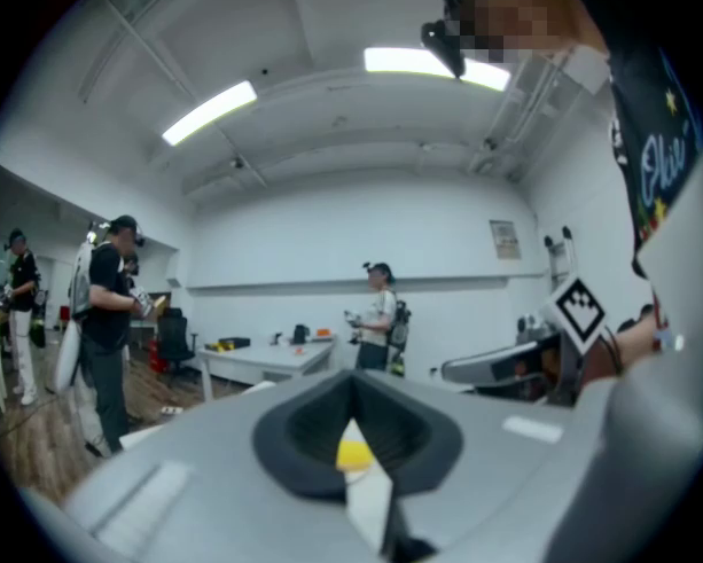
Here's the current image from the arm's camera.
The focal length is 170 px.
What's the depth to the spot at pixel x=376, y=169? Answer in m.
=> 2.21 m
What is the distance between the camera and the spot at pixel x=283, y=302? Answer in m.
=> 2.13 m
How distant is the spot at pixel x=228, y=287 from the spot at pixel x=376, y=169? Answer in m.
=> 2.75 m
